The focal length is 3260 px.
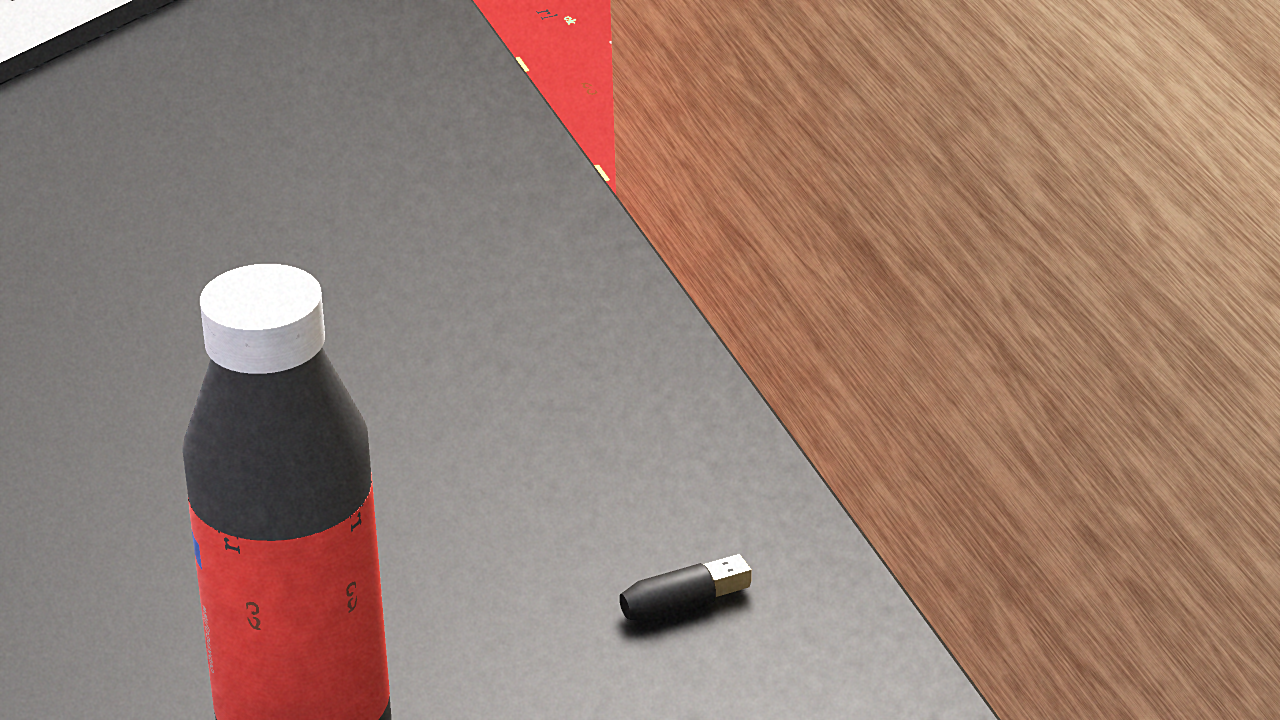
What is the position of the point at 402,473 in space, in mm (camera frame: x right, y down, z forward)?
(-72, 34, 989)

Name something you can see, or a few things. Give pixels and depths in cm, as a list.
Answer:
- bottle (283,511): 81.6 cm

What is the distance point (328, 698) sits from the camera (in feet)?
2.798

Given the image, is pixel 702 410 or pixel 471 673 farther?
pixel 702 410

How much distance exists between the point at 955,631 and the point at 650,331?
0.553 meters

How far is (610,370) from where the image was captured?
1.033m

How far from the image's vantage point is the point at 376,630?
0.858m

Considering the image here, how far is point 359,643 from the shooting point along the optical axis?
2.792 feet

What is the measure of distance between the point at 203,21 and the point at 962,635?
52.4 cm

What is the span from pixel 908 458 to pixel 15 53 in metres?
0.546

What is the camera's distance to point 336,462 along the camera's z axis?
818 mm

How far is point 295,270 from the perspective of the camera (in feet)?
2.682

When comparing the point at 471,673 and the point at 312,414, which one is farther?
the point at 471,673

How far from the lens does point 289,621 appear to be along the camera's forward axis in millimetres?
836

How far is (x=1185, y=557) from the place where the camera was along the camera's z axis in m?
1.306

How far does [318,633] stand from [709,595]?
0.442ft

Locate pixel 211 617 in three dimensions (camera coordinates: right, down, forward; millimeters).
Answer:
(-111, 67, 847)

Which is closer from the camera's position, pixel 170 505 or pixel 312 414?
pixel 312 414
